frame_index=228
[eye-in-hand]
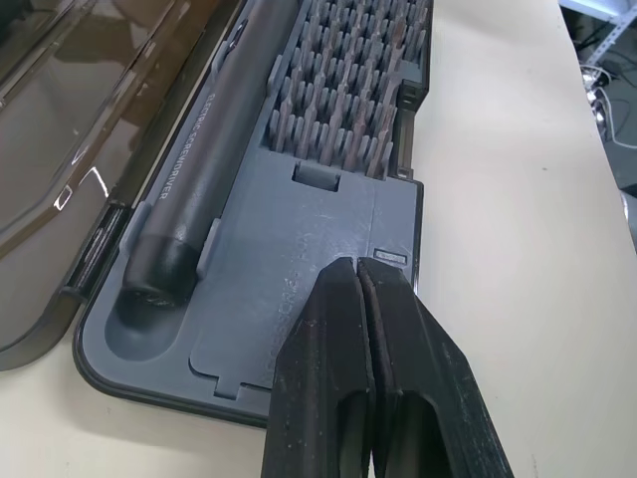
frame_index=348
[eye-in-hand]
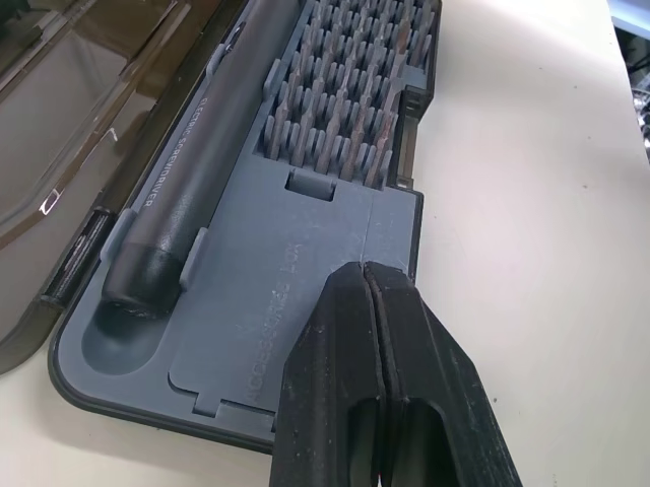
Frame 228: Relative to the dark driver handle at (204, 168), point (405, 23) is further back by 4.9 centimetres.
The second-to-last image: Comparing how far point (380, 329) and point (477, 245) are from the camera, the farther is point (477, 245).
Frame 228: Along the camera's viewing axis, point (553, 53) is 21.4 centimetres out.
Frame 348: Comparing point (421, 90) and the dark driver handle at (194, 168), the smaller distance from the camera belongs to the dark driver handle at (194, 168).
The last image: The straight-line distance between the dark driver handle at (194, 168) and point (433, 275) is 7.9 centimetres.
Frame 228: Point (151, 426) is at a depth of 9.3 centimetres.
